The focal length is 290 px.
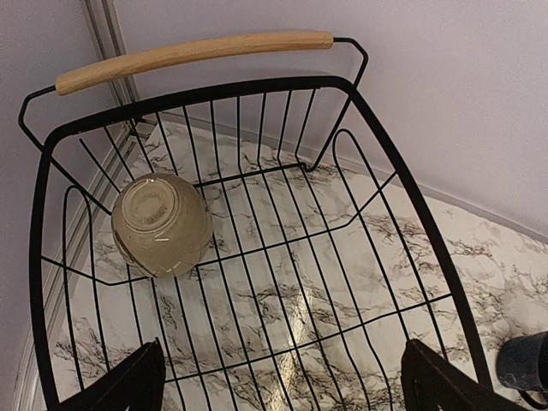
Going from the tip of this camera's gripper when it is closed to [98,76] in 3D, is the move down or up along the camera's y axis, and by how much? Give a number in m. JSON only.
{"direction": "up", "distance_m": 0.161}

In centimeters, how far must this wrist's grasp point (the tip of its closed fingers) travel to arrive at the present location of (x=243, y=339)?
22.8

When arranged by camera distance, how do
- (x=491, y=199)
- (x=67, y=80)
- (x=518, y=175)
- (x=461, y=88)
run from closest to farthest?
(x=67, y=80) → (x=461, y=88) → (x=518, y=175) → (x=491, y=199)

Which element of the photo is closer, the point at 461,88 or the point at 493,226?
the point at 461,88

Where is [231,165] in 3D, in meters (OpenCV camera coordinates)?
(-0.066, -0.063, 0.391)

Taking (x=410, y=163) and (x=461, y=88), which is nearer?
(x=461, y=88)

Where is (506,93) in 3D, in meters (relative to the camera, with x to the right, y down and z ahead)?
(0.259, -0.134, 0.241)

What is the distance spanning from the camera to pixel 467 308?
18.4 centimetres

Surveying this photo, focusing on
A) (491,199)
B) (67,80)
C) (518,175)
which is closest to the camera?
(67,80)

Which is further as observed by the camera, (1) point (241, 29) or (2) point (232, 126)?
(2) point (232, 126)

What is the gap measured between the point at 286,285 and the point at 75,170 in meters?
0.321

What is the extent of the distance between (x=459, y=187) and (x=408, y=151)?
0.401ft

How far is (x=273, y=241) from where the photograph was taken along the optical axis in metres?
0.353

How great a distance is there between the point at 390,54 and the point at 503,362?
0.445m

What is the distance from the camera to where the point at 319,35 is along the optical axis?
9.02 inches

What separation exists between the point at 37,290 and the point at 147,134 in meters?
0.319

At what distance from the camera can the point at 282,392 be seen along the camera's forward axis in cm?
27.8

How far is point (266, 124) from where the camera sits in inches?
15.65

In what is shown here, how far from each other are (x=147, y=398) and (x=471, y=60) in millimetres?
364

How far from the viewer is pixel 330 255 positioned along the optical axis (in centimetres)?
35.5

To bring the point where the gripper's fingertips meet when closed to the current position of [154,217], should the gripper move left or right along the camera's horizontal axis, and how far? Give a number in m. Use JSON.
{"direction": "left", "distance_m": 0.119}

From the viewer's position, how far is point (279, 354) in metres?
0.296

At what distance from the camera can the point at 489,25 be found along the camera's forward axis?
0.186 meters

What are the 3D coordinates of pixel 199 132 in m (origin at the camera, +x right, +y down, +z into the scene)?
(-0.120, -0.118, 0.409)

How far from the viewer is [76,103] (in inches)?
11.67

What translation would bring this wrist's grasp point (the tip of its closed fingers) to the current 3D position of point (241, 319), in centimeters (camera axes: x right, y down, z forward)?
(-4.3, 6.9, 21.6)

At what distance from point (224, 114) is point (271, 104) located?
76mm
